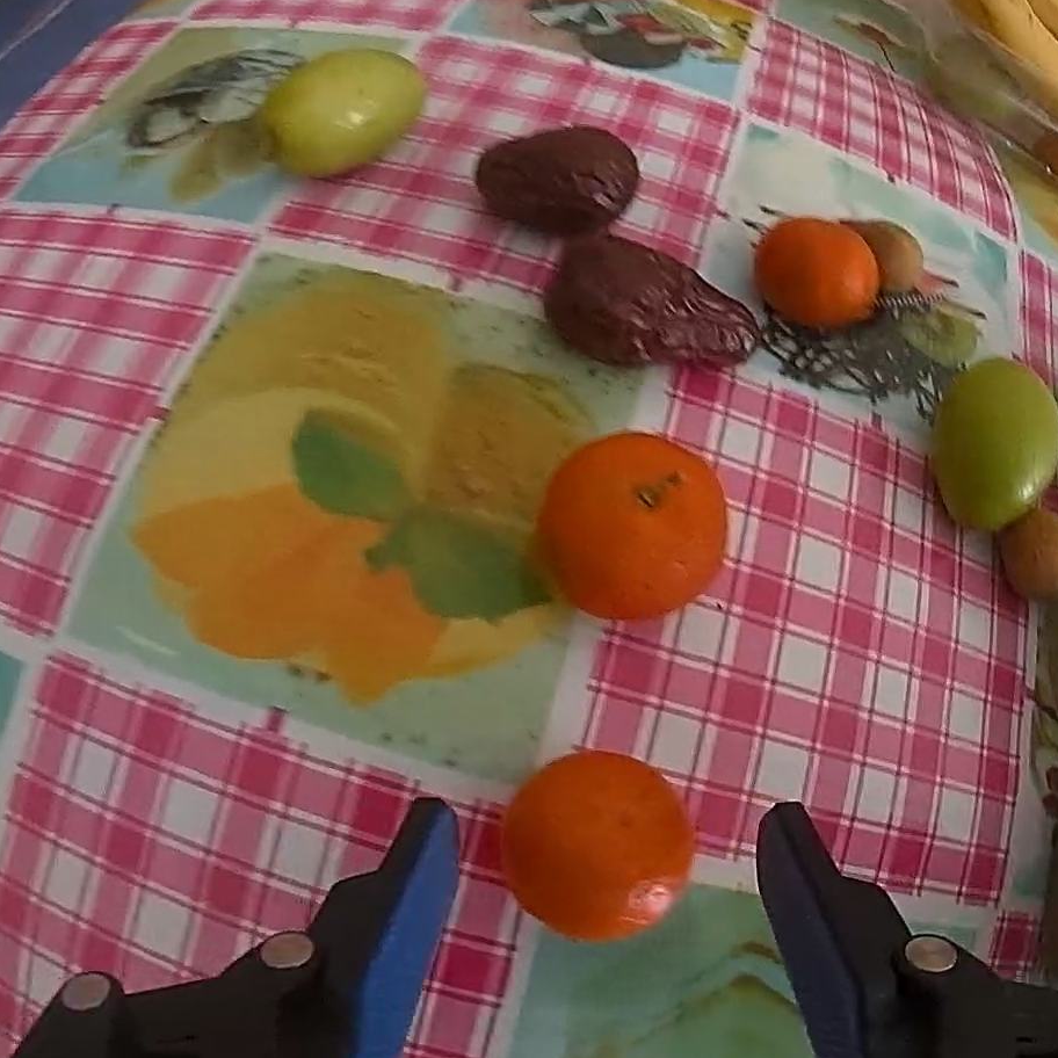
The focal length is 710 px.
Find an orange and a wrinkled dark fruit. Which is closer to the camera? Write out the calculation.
Orange: pixel (599, 833), depth ≈ 11.8 cm
Wrinkled dark fruit: pixel (560, 179), depth ≈ 16.0 cm
Comparison: 11.8 < 16.0
Closer to the camera: orange
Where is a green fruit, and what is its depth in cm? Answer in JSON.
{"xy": [334, 110], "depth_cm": 14.6}
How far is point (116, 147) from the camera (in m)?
0.161
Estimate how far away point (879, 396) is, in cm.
19.0
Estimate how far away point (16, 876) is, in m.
0.112
